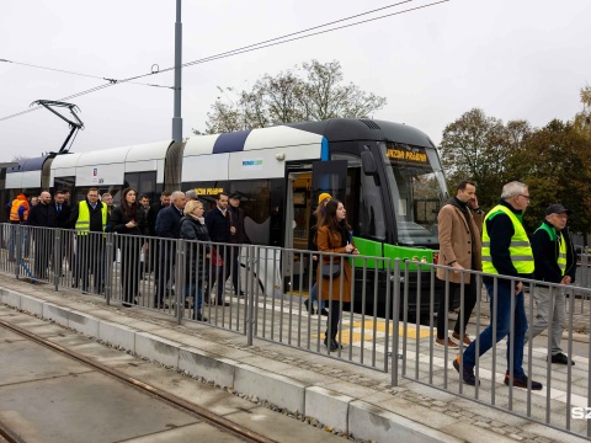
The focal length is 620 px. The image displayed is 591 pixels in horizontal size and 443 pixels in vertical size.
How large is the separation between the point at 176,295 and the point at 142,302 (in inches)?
38.4

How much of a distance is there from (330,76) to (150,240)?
75.9 feet

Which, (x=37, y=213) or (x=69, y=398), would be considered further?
(x=37, y=213)

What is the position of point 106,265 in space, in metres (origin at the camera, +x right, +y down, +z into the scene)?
(-2.58, 0.60, 8.50)

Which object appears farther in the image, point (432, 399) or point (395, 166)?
point (395, 166)

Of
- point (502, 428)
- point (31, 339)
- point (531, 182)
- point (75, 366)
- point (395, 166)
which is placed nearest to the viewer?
point (502, 428)

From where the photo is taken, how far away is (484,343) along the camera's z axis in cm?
454

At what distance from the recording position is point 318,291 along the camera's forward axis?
5570mm

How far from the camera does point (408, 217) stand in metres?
8.87

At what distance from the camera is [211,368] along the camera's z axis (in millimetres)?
5616

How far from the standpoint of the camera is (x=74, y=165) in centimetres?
1619

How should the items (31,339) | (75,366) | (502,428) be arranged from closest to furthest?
(502,428)
(75,366)
(31,339)

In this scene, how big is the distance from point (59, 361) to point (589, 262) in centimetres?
868

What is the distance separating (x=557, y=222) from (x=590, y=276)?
228 inches

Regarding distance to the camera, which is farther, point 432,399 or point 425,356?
point 425,356

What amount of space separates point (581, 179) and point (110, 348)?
1617 inches

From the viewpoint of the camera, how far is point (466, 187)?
21.2 ft

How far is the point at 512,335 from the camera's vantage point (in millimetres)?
4131

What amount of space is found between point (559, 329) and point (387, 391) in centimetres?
154

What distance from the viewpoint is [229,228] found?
30.0 ft

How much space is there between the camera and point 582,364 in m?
4.64

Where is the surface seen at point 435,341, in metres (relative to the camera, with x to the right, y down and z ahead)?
(1.32, 1.13, 5.87)

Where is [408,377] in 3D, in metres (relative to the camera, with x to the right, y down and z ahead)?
(0.89, 1.23, 4.92)
